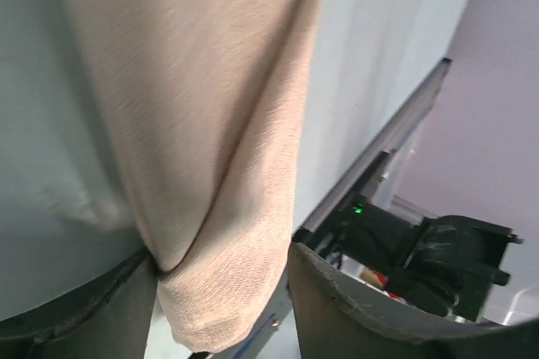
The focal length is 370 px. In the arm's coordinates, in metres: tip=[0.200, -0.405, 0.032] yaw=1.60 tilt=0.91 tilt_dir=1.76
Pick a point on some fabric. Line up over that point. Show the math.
Fabric: at (197, 63)
Going straight down, the gripper lands at: (217, 249)
Gap right in the picture ≈ 0.003 m
Gap up in the picture ≈ 0.073 m
Picture right, in the arm's axes = (cos(yaw), sin(yaw)) = (cos(1.60), sin(1.60)) = (-0.029, 1.000)
Picture up, in the arm's axes = (-sin(yaw), cos(yaw)) = (-1.000, -0.029)
Move = gap right × picture right + gap up × picture up = 0.003 × (-0.029, 1.000) + 0.073 × (-1.000, -0.029) = (-0.073, 0.001) m
Target = tip + move = (0.200, -0.405) + (-0.073, 0.001) = (0.127, -0.404) m
Distance to move = √((-0.073)² + 0.001²) = 0.073 m
Lined up already (within 0.02 m)? 0.073 ≥ 0.02, so no
